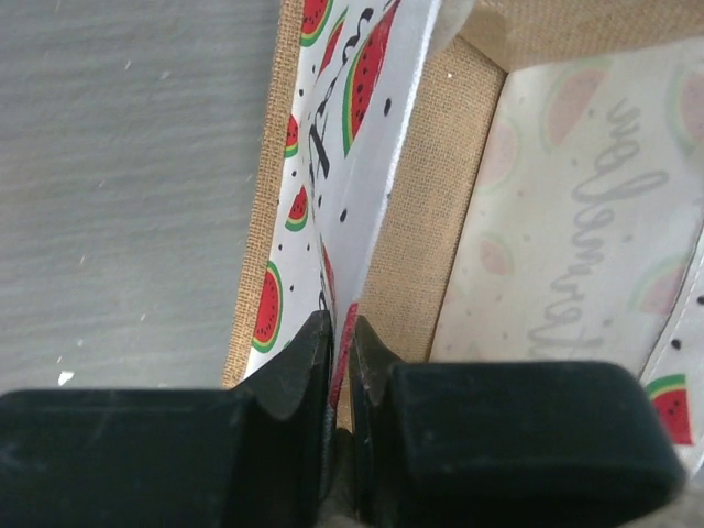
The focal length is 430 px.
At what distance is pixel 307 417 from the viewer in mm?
69

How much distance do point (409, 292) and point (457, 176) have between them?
68 millimetres

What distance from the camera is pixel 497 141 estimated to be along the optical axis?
0.227m

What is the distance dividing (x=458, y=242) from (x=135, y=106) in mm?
204

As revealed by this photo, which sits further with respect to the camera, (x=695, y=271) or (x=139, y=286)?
(x=139, y=286)

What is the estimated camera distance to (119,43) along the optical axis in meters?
0.245

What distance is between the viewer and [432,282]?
24.4 centimetres

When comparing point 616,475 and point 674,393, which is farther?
point 674,393

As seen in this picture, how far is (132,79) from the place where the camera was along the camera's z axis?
24.9 cm

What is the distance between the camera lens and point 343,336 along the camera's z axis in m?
0.104

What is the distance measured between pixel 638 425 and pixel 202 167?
26.4 centimetres

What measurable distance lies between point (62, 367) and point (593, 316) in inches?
12.22

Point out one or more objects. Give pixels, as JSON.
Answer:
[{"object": "white watermelon-print panel", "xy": [365, 97]}]

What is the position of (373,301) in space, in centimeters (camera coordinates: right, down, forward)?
(1.5, 1.8, 24.0)

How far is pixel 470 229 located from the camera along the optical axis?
0.239 metres

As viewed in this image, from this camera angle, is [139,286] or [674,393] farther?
[139,286]

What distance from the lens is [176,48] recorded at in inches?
9.72

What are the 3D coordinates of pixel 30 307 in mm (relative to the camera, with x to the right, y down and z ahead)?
(-201, 25, 272)
